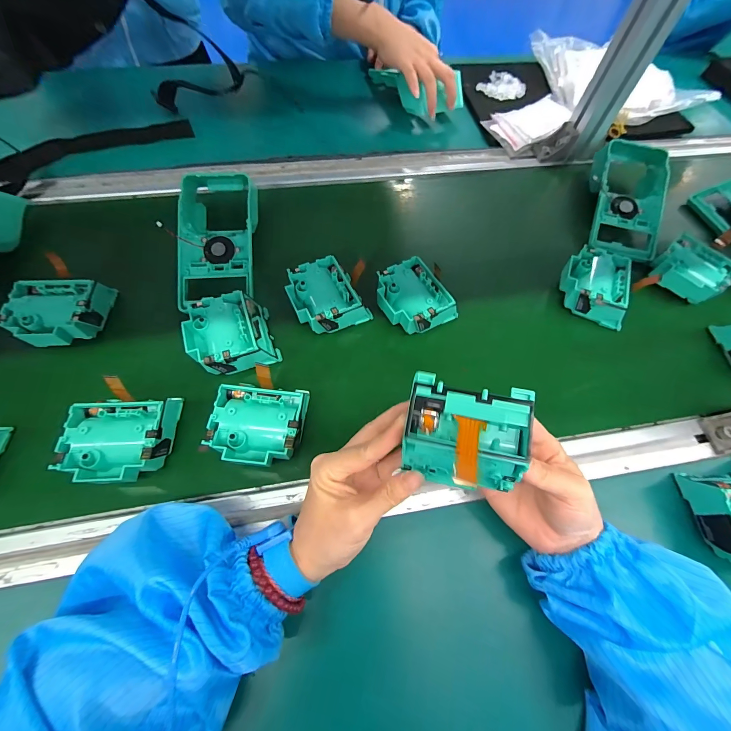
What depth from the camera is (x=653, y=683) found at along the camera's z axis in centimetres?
20.2

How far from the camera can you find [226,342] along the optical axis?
32.0cm

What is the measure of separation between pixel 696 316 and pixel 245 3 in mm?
708

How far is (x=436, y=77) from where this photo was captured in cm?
49.6

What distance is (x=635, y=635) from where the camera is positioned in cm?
19.8

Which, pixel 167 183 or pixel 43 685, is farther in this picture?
pixel 167 183

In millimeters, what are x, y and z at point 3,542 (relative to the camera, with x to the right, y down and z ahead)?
(-295, 144, 274)

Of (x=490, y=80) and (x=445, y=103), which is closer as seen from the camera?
(x=445, y=103)

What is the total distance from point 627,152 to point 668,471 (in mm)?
474

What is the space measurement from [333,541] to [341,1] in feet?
2.08

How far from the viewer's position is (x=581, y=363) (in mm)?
382

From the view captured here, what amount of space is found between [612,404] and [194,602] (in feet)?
1.34

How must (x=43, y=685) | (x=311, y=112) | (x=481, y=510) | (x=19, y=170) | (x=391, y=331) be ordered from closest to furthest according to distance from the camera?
(x=43, y=685), (x=481, y=510), (x=391, y=331), (x=19, y=170), (x=311, y=112)

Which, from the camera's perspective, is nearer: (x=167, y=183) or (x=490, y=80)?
(x=167, y=183)

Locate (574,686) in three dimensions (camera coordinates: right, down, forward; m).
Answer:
(0.153, 0.235, 0.247)

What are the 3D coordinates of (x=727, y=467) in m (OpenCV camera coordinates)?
(0.343, 0.096, 0.319)

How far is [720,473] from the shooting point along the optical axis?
0.32m

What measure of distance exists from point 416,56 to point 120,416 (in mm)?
588

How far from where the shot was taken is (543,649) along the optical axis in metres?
0.26

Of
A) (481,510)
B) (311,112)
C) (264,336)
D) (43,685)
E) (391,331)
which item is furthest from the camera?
(311,112)

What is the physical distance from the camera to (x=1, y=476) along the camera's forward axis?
32.0 cm

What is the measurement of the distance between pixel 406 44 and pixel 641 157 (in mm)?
380

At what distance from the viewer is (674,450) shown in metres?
0.33
